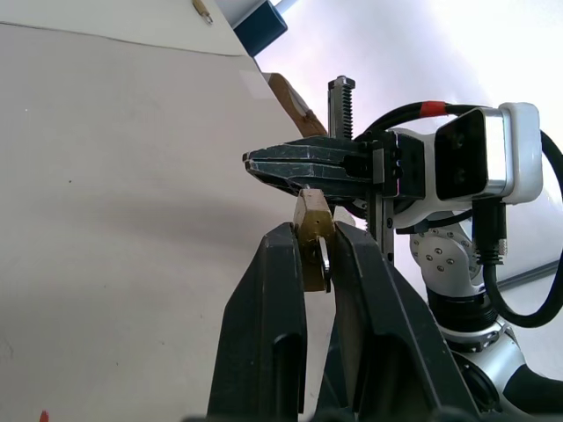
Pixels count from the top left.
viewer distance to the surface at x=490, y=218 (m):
0.166
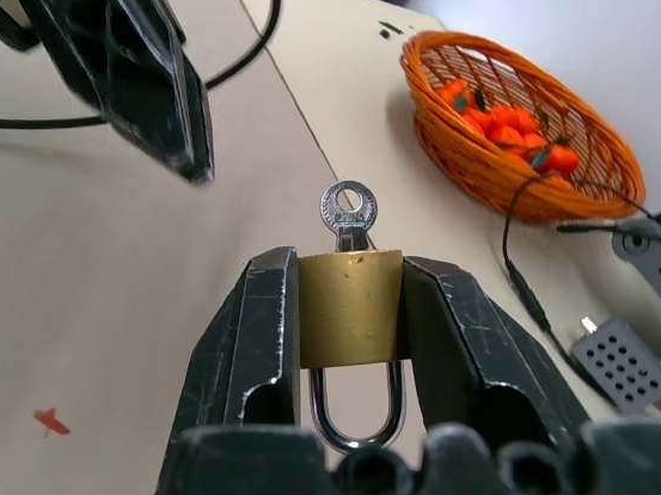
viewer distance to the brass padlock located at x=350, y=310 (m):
0.095
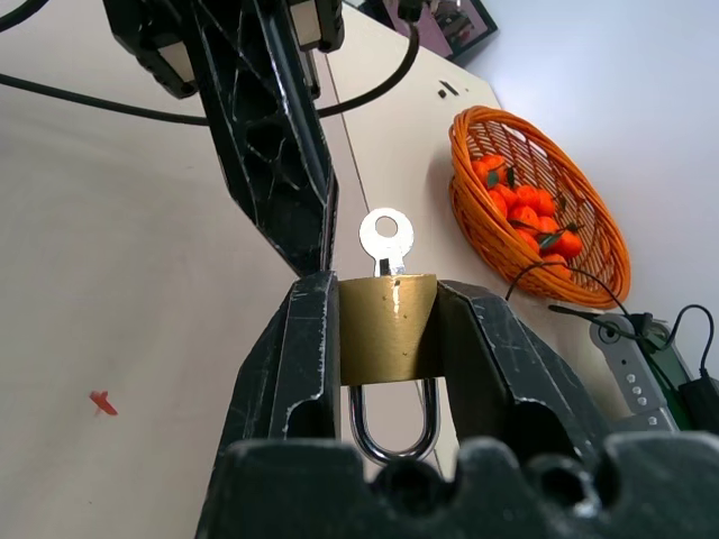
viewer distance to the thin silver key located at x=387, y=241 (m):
0.107
